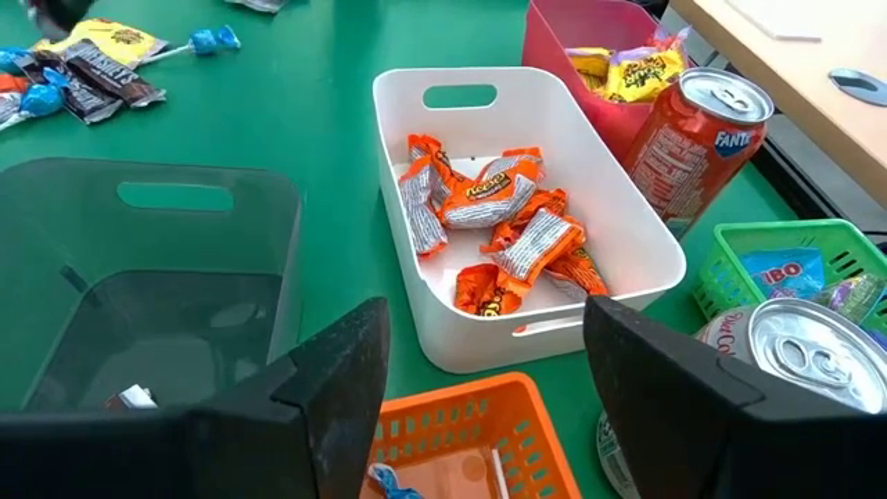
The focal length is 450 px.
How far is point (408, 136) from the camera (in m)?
0.33
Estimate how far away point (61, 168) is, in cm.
21.3
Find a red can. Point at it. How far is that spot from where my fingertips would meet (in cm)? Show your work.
Where the fingertips would meet: at (485, 324), depth ~ 10.9 cm
Red can: at (700, 137), depth ~ 25.3 cm
Forward = object depth - fingertip depth = 25.3 - 10.9 = 14.4 cm
Right of the fingertips ~ 13.6 cm
Down from the fingertips ~ -8.1 cm
Straight-line distance = sqrt(forward**2 + right**2 + down**2) = sqrt(14.4**2 + 13.6**2 + (-8.1)**2) = 21.4 cm
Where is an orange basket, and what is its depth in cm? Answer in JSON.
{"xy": [478, 416], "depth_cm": 21.3}
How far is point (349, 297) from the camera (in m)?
0.28
